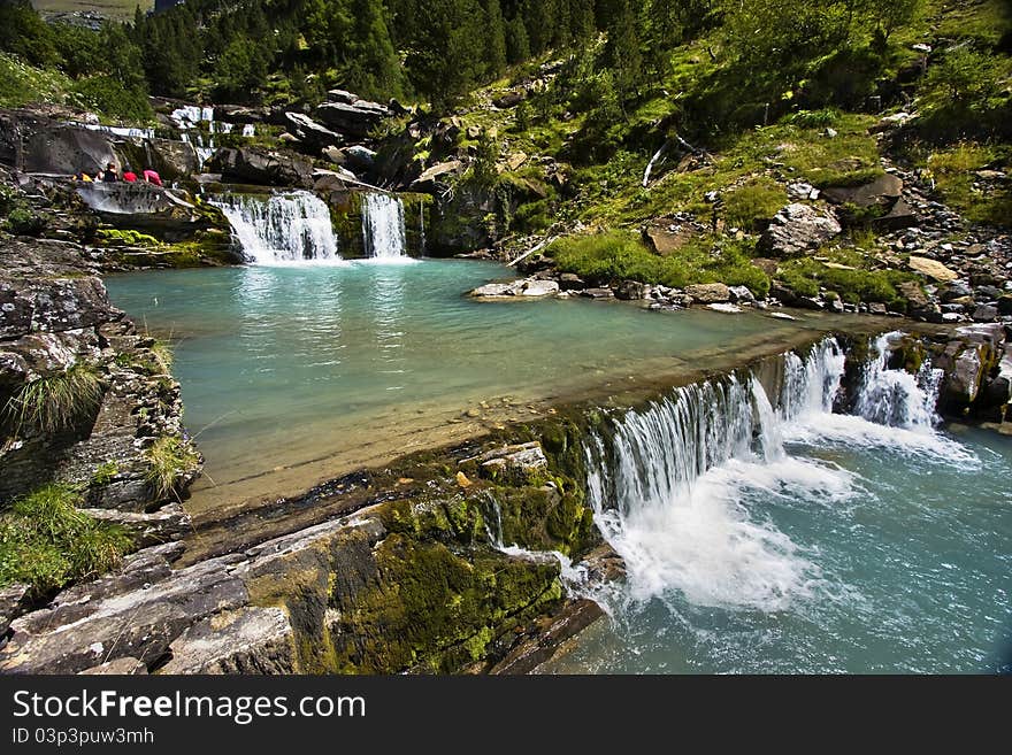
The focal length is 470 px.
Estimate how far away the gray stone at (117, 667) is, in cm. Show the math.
Opposite edges: (78, 673), (148, 672)
Real size ≈ 38.1 cm
Apparent size = √((148 - 78)² + (673 - 672)²) = 70 px
Depth = focal length × real size / apparent size = 470 × 38.1 / 70 = 255.8 cm
